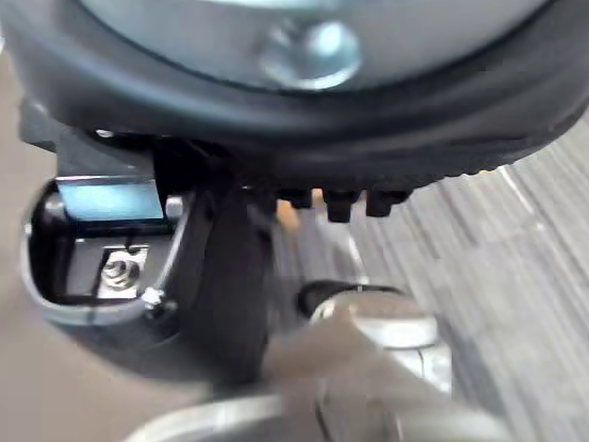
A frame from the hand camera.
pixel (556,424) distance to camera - 47.4 centimeters
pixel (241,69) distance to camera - 4.5 centimeters
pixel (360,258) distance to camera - 60.6 centimeters
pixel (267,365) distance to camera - 10.0 centimeters
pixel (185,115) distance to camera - 4.8 centimeters
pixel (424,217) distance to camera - 60.8 centimeters
